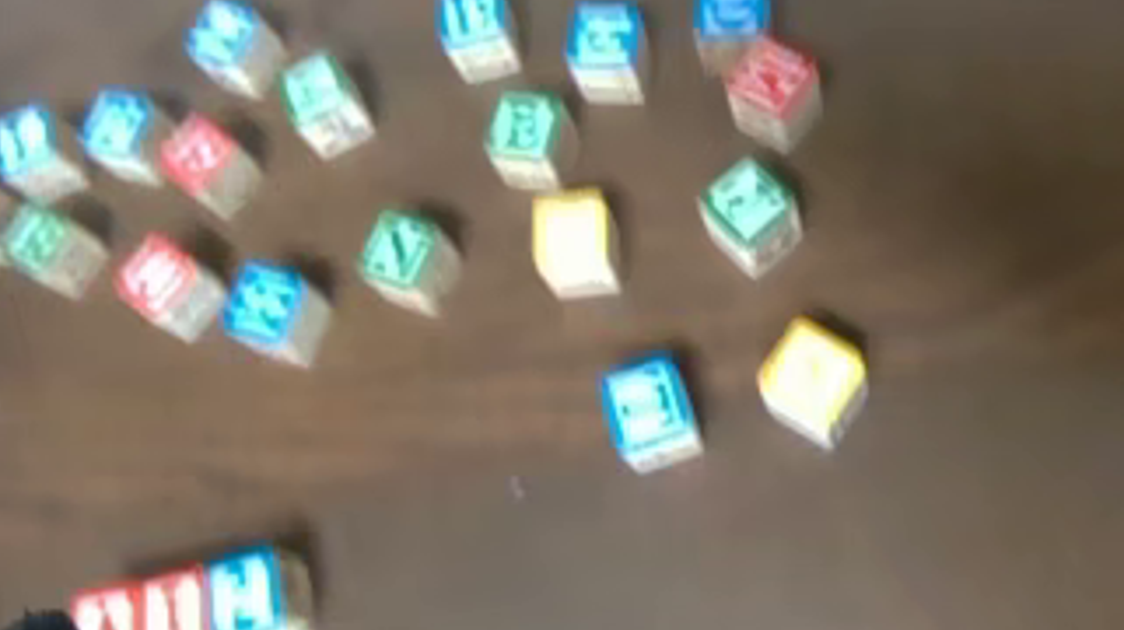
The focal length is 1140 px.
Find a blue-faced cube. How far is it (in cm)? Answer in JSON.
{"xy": [477, 15], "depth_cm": 53.4}
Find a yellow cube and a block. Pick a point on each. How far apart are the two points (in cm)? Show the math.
Yellow cube: at (579, 267), depth ≈ 47.3 cm
Block: at (649, 404), depth ≈ 44.0 cm
Offset in the image plane ≈ 6.0 cm
Depth offset = 47.3 − 44.0 = 3.3 cm
Distance = √(offset in the image plane² + depth offset²) = √(6.0² + 3.3²) = 6.8 cm
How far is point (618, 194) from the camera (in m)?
0.515
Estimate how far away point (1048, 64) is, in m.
0.496
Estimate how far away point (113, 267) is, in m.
0.559
